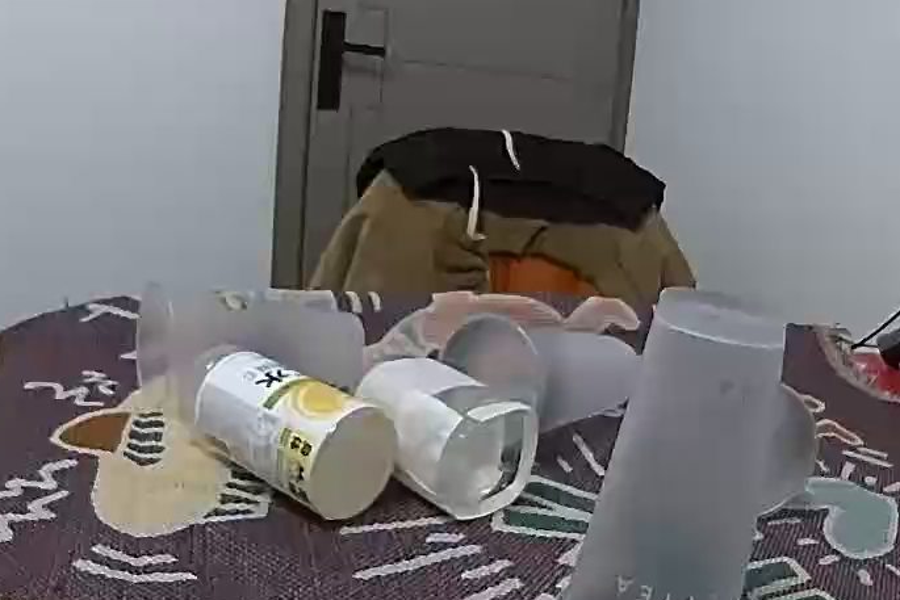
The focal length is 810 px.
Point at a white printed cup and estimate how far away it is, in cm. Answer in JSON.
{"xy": [292, 426], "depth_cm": 41.3}
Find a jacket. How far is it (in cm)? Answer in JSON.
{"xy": [509, 222], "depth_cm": 131.1}
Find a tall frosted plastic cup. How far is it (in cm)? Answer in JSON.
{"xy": [673, 485], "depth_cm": 29.4}
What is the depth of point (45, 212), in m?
1.815
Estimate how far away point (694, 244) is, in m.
1.718
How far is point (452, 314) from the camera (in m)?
0.704
